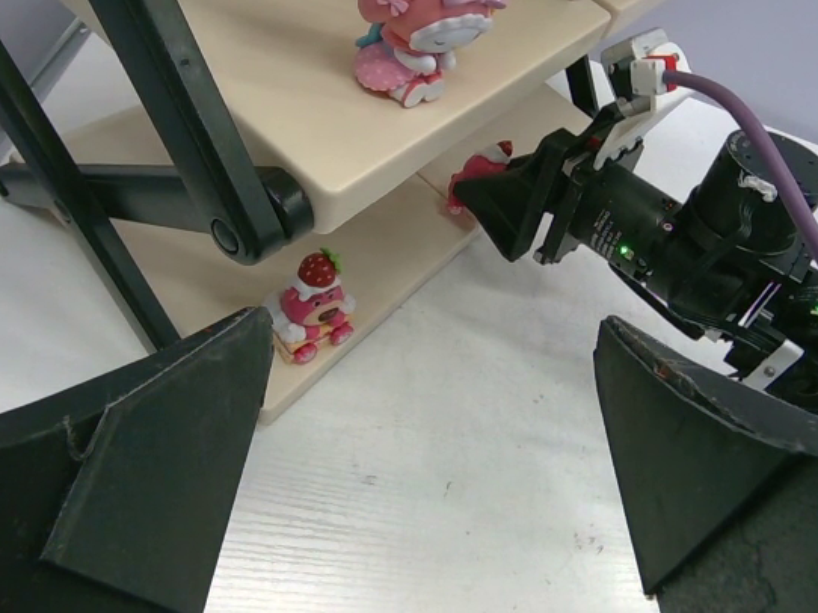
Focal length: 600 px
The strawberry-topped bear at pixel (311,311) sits eight inches from the gripper's fingertips.
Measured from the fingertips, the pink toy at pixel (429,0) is four inches away.
